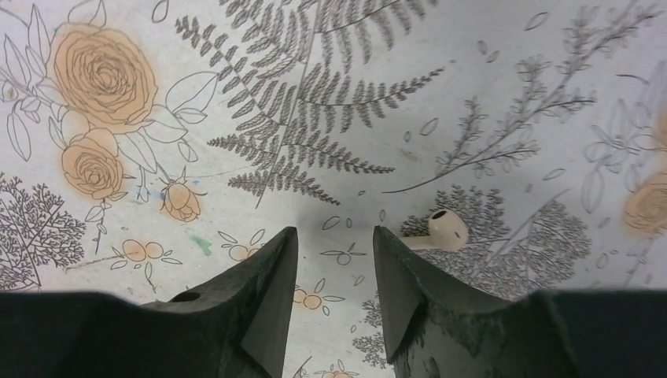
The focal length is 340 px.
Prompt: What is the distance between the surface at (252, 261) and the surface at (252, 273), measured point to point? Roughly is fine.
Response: 1 centimetre

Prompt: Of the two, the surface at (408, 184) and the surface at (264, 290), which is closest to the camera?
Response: the surface at (264, 290)

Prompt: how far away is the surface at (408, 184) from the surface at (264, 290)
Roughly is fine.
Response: 9 centimetres

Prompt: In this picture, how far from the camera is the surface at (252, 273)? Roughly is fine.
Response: 9 centimetres

